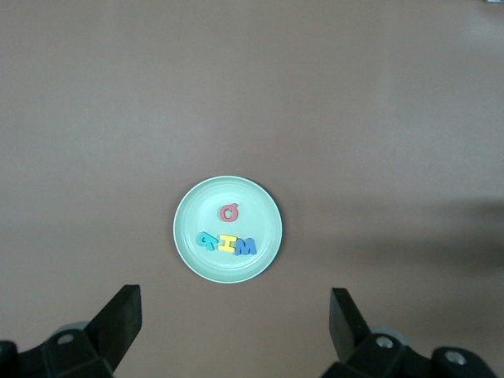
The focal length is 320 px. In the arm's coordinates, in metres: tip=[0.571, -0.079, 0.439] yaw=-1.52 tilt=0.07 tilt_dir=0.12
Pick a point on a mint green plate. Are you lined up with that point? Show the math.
Mint green plate: pixel (258, 222)
Spot straight below the gripper: (252, 210)
Offset right in the picture: about 0.010 m
Offset up in the picture: about -0.023 m
Picture right, in the arm's axes = (cos(yaw), sin(yaw)) = (cos(-1.52), sin(-1.52)) = (0.051, -0.999)
Picture up, in the arm's axes = (-sin(yaw), cos(yaw)) = (0.999, 0.051)
Move = offset right * picture right + offset up * picture up = 0.010 * (0.051, -0.999) + (-0.023) * (0.999, 0.051) = (-0.022, -0.011) m
Goal = tip + move = (0.571, -0.079) + (-0.022, -0.011) = (0.549, -0.090) m
Distance to move = sqrt((-0.022)^2 + (-0.011)^2) = 0.025 m
Lined up (within 0.02 m)? 0.025 >= 0.02, so no
